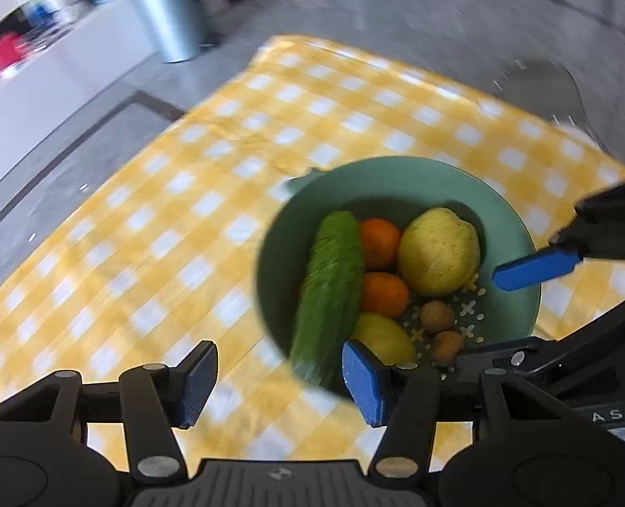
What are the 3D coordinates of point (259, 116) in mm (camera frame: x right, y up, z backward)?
(-65, 173, -490)

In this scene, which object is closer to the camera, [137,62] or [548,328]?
[548,328]

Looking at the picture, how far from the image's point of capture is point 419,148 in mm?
421

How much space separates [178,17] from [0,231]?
39.77 inches

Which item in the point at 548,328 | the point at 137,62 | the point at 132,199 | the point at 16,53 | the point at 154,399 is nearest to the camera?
the point at 154,399

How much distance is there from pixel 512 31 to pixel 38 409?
5.599 feet

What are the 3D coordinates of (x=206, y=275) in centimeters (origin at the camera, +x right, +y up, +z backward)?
(-10.0, -2.1, -37.6)

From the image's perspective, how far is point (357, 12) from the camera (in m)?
1.441

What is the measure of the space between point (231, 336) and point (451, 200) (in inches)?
8.55

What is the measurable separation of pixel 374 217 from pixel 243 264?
128mm

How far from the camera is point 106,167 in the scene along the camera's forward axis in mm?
1148

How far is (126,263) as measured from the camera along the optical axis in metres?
0.399

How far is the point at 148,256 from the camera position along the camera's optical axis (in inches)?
15.72

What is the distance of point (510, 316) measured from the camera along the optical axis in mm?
267

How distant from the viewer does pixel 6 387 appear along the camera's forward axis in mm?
335

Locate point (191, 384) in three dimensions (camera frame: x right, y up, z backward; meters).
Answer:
(-0.035, -0.039, -0.112)

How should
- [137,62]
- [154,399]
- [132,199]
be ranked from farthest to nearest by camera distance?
[137,62] > [132,199] > [154,399]

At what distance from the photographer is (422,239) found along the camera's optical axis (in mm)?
294

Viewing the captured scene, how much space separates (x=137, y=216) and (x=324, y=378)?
1.044 feet

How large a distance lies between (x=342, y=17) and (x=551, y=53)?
829 mm

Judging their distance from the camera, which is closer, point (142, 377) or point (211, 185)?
point (142, 377)

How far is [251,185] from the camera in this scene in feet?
1.403
